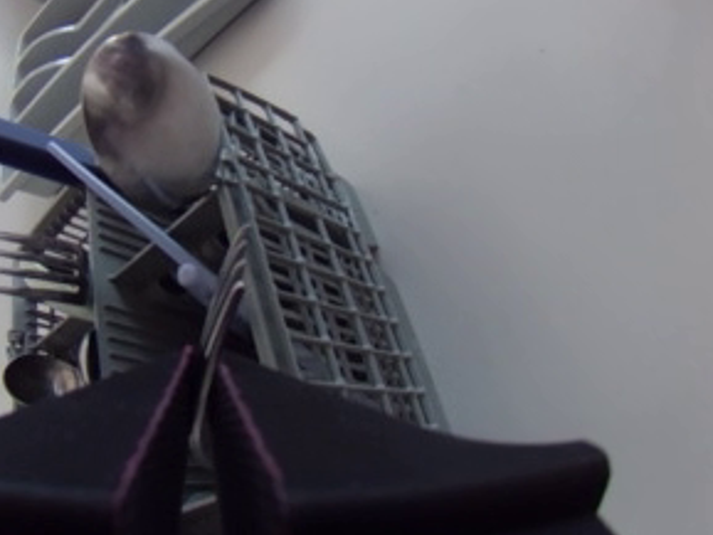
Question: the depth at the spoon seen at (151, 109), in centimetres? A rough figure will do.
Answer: 13 centimetres

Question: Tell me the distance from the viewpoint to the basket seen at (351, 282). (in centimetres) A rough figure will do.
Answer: 21 centimetres

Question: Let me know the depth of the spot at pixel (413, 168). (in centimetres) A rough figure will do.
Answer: 28 centimetres

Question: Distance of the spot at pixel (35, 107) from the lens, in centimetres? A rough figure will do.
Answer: 47 centimetres

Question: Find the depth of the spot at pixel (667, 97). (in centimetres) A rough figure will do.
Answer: 21 centimetres

